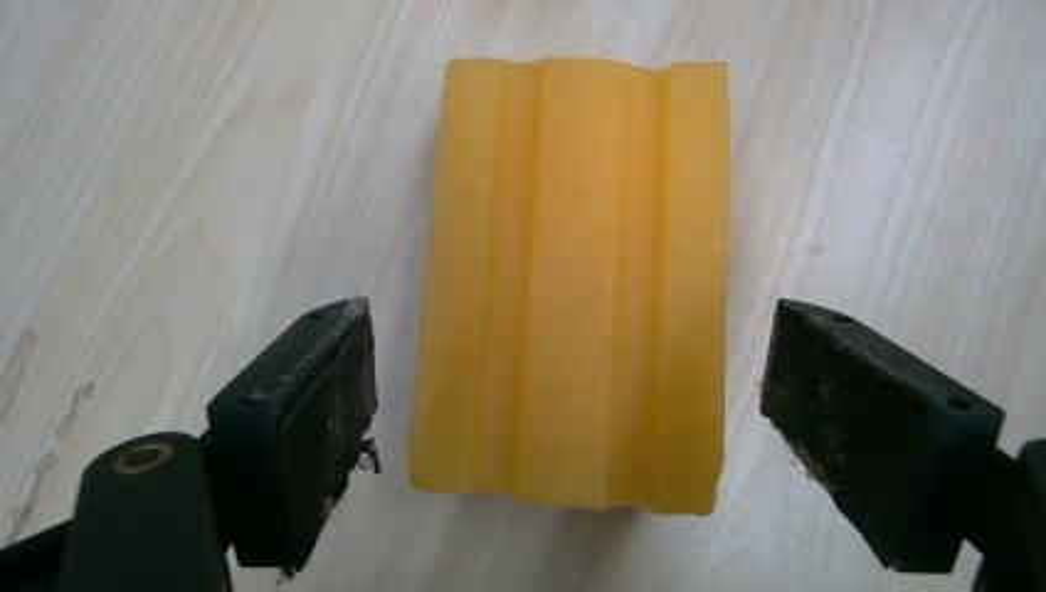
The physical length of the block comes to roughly 0.104 m.
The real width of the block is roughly 0.069 m.
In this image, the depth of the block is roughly 0.122 m.
